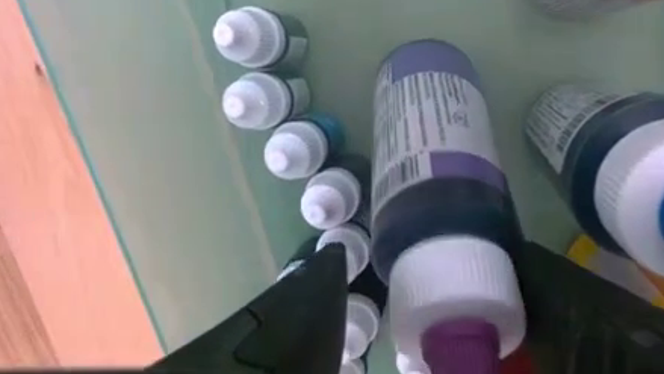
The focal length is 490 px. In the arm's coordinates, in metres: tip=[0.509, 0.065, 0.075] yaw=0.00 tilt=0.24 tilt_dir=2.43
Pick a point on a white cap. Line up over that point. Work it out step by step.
White cap: pixel (454, 276)
Going straight down, the gripper lands at: (430, 275)
Offset right in the image ≈ 0.006 m
Offset up in the image ≈ 0.008 m
Image right, in the arm's axes = (cos(yaw), sin(yaw)) = (cos(0.00), sin(0.00)) = (1.000, 0.000)
Image up, in the arm's axes = (-sin(yaw), cos(yaw)) = (0.000, 1.000)
Move = offset right × image right + offset up × image up = 0.006 × (1.000, 0.000) + 0.008 × (0.000, 1.000) = (0.006, 0.008) m
Goal = tip + move = (0.509, 0.065) + (0.006, 0.008) = (0.515, 0.073) m
Distance to move = √(0.006² + 0.008²) = 0.010 m
Lined up to begin with (within 0.02 m)? 0.010 < 0.02, so yes
